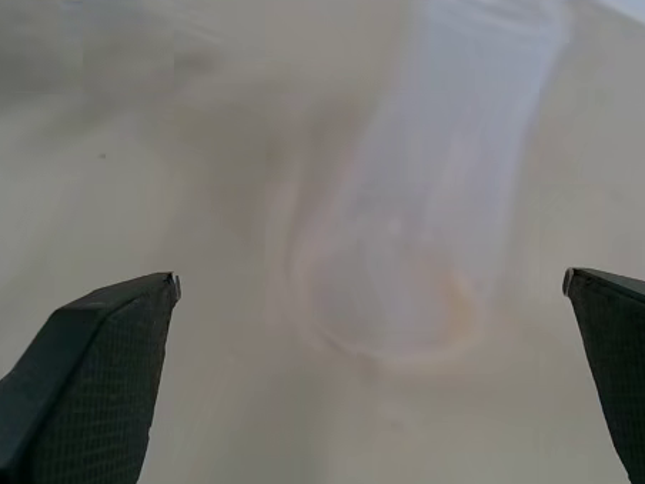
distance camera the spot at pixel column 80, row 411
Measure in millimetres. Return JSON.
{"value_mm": 65}
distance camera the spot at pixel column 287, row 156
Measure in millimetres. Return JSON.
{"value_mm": 282}
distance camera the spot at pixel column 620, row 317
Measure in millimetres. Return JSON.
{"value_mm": 81}
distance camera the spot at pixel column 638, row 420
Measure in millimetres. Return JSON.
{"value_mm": 75}
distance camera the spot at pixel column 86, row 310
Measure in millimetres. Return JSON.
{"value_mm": 74}
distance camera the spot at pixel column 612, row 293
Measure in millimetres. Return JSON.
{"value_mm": 84}
